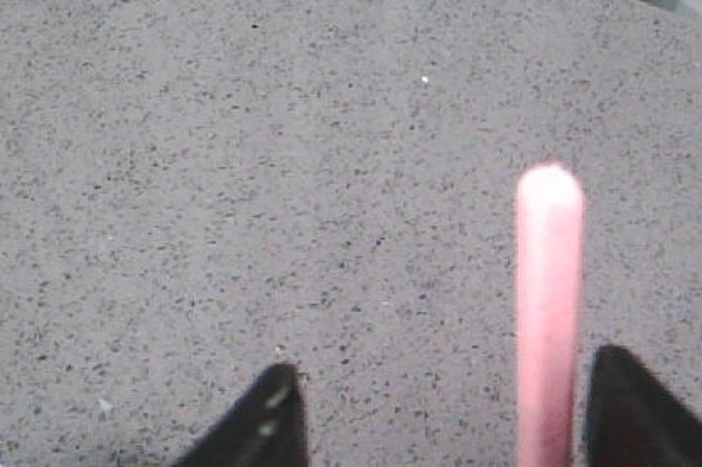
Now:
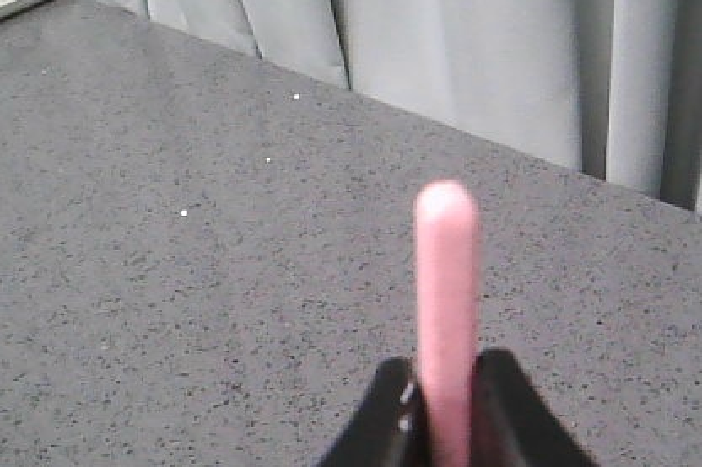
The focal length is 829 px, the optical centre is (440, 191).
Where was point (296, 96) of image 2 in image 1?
out of view
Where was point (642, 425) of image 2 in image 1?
[282, 132]
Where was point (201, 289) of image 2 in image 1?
out of view
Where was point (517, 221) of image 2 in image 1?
out of view
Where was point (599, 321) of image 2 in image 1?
[252, 23]
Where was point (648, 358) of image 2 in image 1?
[300, 61]
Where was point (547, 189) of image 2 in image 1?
out of view
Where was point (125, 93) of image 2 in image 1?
out of view
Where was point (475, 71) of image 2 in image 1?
out of view
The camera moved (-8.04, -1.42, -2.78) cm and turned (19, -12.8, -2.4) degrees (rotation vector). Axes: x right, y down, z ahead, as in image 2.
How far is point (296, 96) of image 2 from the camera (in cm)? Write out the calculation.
In image 1: out of view, so can't triangulate
Estimated depth: about 62.3 cm
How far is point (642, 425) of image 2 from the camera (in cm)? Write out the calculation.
In image 1: (282, 132)
Lens distortion: small
With the camera's turn undone = (282, 132) rotated by (-19, 12.8, 2.4) degrees = (466, 409)
Parallax in x = 466 - 642 = -176 px
Pixels from centre = 466 - 440 = 26 px
Depth = (focal length * move right - pixels from centre * move ahead) / parallax = (829 * (-8.04) - 26 * (-2.78)) / (-176) = (-6665.16 - (-72.28)) / (-176) = -6592.88 / (-176) = 37.5 cm
